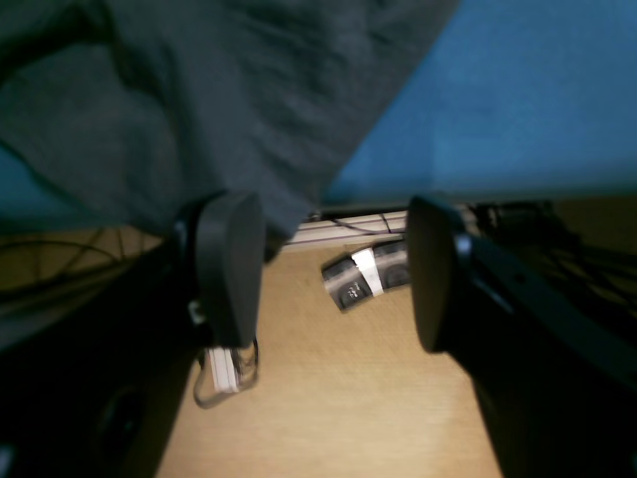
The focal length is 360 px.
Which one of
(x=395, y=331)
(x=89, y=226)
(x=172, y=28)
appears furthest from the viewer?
(x=395, y=331)

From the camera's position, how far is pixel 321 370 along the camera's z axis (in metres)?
0.958

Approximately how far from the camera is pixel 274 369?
0.967 metres

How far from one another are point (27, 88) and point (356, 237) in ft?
2.364

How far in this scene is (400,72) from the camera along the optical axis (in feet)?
0.559

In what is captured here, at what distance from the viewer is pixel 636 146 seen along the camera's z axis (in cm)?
16.8

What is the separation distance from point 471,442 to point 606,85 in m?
1.020

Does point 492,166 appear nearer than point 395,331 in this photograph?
Yes

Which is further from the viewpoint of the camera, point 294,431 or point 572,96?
point 294,431

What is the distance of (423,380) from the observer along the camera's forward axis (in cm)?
93.6

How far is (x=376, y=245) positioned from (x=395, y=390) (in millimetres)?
394

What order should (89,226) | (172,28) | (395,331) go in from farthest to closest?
(395,331)
(89,226)
(172,28)

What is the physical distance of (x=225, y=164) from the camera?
0.174 metres

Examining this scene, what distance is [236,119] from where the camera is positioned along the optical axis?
174 millimetres

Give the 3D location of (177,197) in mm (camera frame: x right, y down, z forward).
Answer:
(-69, -20, 180)

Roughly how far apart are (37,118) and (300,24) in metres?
0.139

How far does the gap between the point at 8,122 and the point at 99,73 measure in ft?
0.184

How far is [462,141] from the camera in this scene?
6.86 inches

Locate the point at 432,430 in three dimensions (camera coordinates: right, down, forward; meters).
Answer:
(0.302, 0.506, 0.947)

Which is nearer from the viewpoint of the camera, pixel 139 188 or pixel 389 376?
pixel 139 188

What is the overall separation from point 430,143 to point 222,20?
4.45 inches

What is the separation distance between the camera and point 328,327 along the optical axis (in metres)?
0.943

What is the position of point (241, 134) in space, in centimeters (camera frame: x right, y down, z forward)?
(-3.6, -5.0, 17.4)
